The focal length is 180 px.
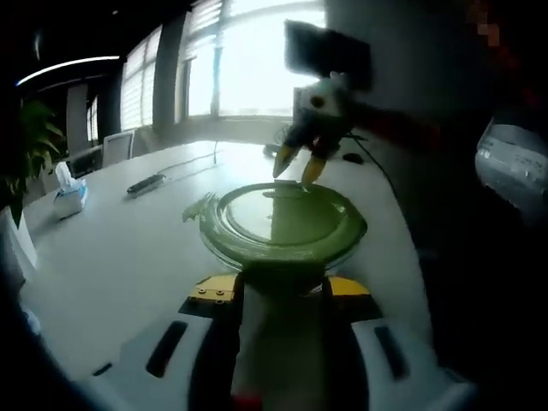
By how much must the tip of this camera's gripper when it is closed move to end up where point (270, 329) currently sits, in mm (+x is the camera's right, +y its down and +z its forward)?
(-5, 66, 7)

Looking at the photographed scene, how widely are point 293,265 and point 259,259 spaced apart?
0.022 m

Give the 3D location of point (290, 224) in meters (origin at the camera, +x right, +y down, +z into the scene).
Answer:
(0.010, 0.023, 0.158)

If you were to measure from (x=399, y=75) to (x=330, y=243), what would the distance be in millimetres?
1317

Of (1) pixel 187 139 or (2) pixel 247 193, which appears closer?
(2) pixel 247 193

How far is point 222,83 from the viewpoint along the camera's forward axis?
1559 millimetres

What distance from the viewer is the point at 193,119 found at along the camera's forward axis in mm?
1861

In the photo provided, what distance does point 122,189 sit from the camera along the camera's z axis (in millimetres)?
372

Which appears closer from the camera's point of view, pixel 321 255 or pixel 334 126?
pixel 321 255

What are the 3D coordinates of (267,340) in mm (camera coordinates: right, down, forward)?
(-10, 121, 120)

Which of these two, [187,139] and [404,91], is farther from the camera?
[187,139]

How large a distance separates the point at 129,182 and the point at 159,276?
0.431 meters

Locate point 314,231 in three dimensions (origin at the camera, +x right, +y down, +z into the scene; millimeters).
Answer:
(30, 28, 149)

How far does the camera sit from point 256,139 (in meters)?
1.526

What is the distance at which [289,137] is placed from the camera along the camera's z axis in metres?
0.312

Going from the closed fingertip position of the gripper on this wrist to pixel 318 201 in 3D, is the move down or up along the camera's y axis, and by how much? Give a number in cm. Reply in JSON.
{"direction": "up", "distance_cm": 4.7}

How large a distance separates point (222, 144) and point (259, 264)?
1.064m

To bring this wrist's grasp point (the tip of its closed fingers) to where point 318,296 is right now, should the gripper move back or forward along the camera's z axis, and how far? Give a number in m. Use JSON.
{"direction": "forward", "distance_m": 0.043}

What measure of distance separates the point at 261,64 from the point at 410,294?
5.960 feet

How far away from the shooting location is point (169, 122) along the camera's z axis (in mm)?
1894

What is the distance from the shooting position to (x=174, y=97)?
1.731 m

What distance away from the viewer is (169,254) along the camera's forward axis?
0.201 meters

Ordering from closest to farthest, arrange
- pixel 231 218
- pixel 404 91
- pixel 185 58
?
pixel 231 218
pixel 404 91
pixel 185 58

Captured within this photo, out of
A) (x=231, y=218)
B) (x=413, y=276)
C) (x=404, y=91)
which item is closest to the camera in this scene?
(x=231, y=218)

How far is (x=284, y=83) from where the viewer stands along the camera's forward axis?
1.344 metres

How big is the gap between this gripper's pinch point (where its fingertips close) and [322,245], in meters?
0.038

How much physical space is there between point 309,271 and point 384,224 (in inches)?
10.27
